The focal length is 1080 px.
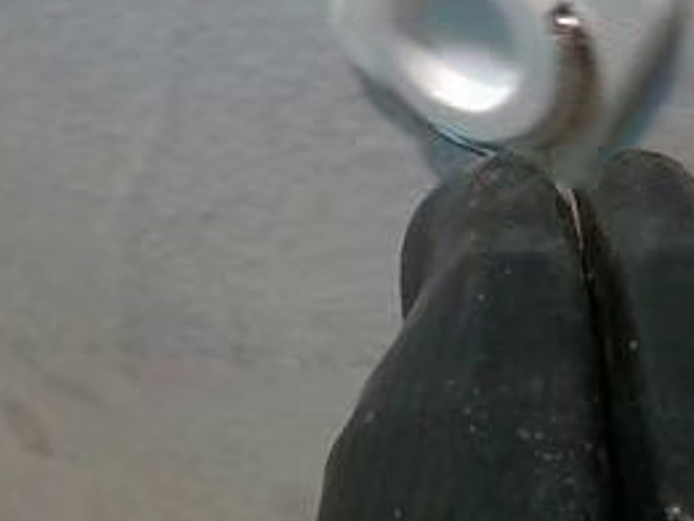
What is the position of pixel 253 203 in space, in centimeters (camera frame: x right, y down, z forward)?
(-1.7, -1.1, 20.0)

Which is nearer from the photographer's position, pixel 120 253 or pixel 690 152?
pixel 690 152

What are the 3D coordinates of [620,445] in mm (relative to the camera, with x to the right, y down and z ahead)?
(17, 11, 65)

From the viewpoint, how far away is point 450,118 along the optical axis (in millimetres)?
140

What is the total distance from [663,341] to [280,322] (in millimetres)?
158

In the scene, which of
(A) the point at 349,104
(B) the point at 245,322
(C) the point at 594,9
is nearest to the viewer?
(C) the point at 594,9

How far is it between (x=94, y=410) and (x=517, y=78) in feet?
0.739

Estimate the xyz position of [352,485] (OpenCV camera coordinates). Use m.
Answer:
(0.000, 0.013, 0.064)

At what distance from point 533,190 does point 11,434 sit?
12.94 inches

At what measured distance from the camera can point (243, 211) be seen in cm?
20.5

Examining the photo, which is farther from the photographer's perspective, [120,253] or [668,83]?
[120,253]

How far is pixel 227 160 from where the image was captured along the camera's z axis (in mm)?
198

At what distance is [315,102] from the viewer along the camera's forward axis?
0.172m

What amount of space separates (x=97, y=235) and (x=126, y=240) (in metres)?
0.012

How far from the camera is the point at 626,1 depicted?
0.117m

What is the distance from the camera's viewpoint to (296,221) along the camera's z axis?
7.67 inches

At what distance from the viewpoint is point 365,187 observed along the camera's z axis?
17.6 centimetres

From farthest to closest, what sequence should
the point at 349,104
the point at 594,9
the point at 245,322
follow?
the point at 245,322 → the point at 349,104 → the point at 594,9

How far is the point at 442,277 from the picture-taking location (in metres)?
0.076

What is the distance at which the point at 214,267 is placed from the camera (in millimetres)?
226

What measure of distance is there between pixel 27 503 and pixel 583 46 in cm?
36.1

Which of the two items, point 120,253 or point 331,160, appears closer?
point 331,160
